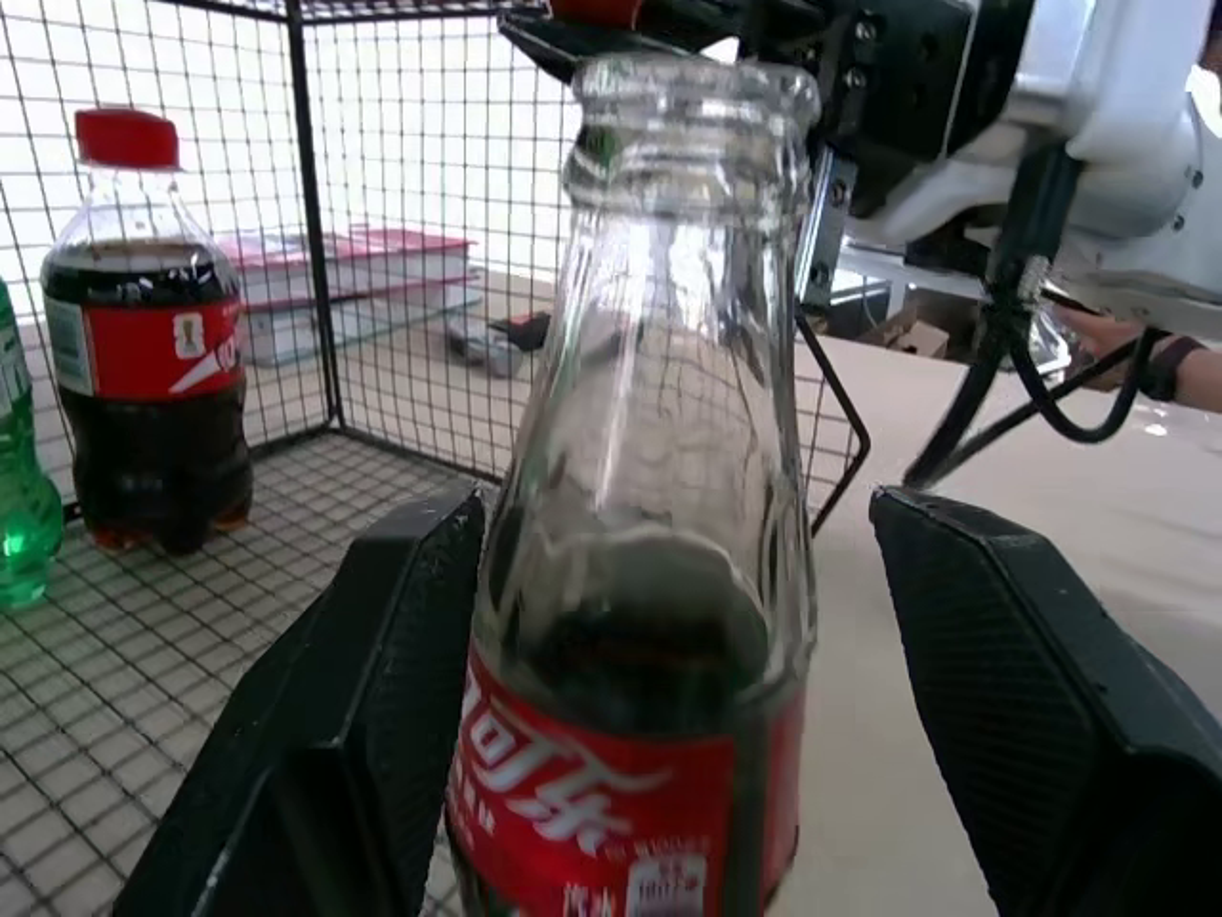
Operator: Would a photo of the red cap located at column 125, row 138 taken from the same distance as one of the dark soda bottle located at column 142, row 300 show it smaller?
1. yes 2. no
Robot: 1
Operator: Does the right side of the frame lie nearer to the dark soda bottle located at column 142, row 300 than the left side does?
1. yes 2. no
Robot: 2
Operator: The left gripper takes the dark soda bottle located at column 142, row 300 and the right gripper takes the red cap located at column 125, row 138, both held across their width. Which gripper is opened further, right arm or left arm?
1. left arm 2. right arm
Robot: 1
